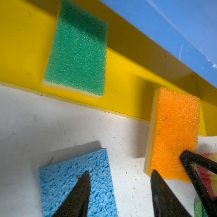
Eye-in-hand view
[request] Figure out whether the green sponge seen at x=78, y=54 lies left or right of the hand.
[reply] left
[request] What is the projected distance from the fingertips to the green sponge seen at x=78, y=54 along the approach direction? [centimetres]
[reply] 10.2 cm
